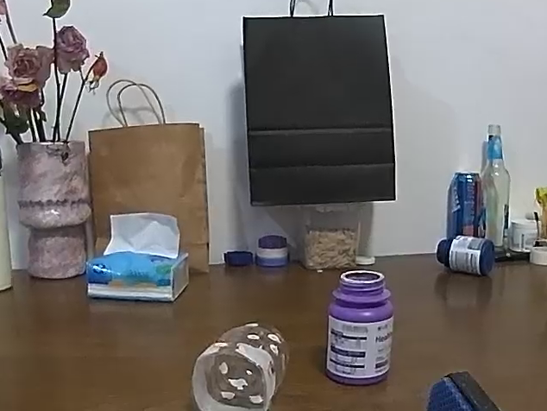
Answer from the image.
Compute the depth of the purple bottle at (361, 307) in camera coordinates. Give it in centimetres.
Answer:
Measured from the camera, the purple bottle at (361, 307) is 46.1 centimetres away.
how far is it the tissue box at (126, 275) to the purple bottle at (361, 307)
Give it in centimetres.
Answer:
The tissue box at (126, 275) and the purple bottle at (361, 307) are 39.3 centimetres apart.
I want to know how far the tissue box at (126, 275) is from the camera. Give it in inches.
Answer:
Measured from the camera, the tissue box at (126, 275) is 30.0 inches away.
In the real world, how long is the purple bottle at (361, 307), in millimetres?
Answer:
The length of the purple bottle at (361, 307) is about 106 millimetres.
